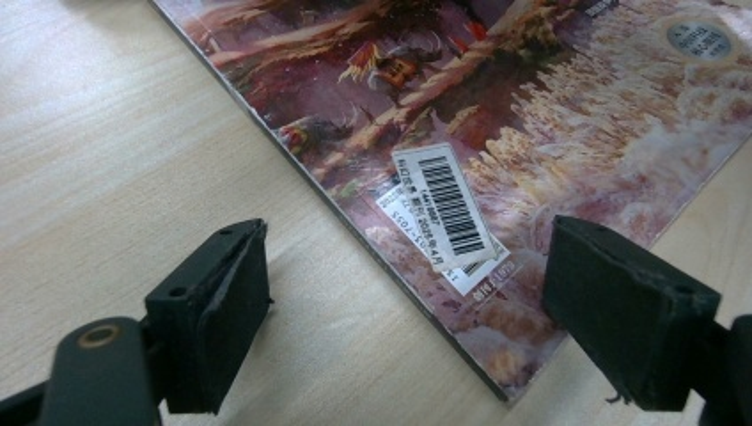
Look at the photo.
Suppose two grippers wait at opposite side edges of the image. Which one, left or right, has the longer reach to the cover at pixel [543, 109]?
left

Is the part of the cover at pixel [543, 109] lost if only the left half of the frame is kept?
yes

